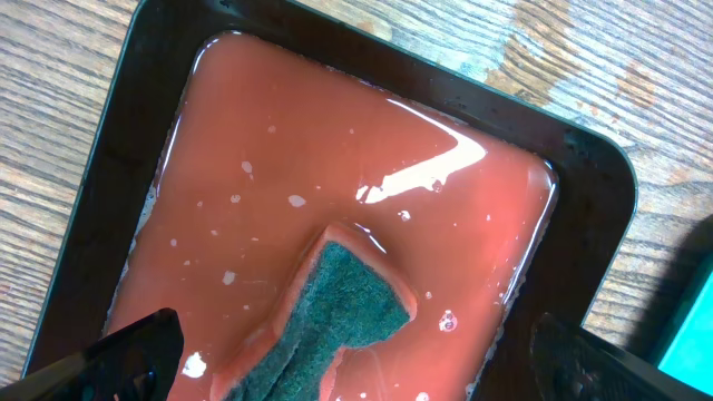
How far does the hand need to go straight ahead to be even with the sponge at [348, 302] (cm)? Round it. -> I'd say 4 cm.
